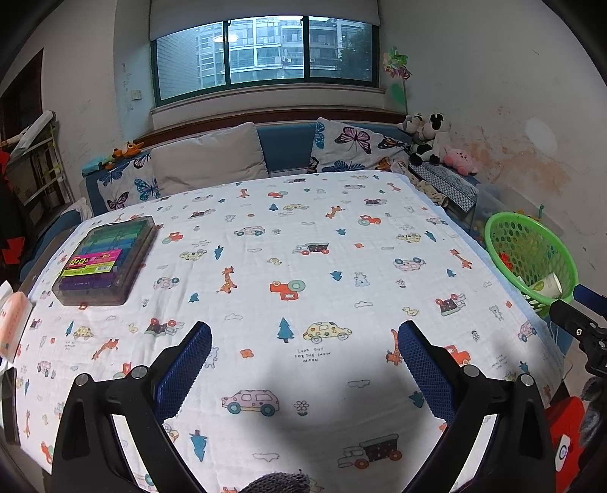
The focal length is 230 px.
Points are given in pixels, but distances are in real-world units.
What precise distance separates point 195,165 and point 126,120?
2.662 ft

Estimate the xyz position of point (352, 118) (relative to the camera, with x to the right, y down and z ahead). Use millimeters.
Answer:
(355, -999, 1426)

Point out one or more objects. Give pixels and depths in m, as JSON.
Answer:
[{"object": "white cartoon-print tablecloth", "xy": [304, 266], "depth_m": 0.333}]

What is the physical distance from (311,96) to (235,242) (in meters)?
1.821

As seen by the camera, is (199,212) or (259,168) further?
(259,168)

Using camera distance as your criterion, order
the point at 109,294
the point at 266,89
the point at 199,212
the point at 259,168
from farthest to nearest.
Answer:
the point at 266,89 > the point at 259,168 > the point at 199,212 > the point at 109,294

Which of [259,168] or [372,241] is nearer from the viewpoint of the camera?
[372,241]

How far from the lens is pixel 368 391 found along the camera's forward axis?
0.192 meters

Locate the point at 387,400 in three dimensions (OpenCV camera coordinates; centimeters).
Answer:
(8.1, 13.5, 18.2)

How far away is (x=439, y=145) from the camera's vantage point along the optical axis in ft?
3.574

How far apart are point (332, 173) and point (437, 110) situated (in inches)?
48.02

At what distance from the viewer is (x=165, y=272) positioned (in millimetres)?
333

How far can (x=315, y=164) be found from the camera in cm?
120.7

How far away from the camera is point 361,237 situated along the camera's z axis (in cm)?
38.4

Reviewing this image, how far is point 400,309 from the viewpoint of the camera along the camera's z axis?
267mm

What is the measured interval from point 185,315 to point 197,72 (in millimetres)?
2174

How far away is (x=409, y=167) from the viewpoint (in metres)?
1.269

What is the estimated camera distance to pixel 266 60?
1.466 meters
